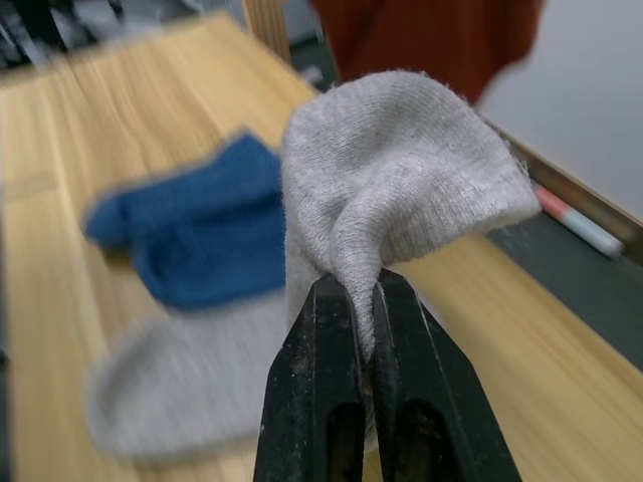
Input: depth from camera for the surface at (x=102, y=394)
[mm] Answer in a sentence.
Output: From the viewpoint of this photo, the surface at (x=102, y=394) is 201 millimetres away.
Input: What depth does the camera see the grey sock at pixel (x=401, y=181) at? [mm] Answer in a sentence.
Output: From the lens, the grey sock at pixel (x=401, y=181) is about 92 millimetres away.
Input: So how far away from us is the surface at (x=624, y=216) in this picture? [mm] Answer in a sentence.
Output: The surface at (x=624, y=216) lies at roughly 907 millimetres from the camera.
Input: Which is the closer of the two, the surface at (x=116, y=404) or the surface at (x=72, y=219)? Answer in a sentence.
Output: Of the surface at (x=116, y=404) and the surface at (x=72, y=219), the shallower in depth is the surface at (x=116, y=404).
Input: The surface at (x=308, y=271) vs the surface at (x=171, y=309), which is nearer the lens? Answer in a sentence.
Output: For the surface at (x=308, y=271) versus the surface at (x=171, y=309), closer to the camera is the surface at (x=308, y=271).
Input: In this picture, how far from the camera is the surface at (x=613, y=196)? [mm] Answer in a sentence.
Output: From the viewpoint of this photo, the surface at (x=613, y=196) is 917 millimetres away.
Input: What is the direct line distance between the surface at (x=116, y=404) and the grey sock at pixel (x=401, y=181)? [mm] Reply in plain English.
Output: Straight-line distance, the surface at (x=116, y=404) to the grey sock at pixel (x=401, y=181): 193 millimetres.
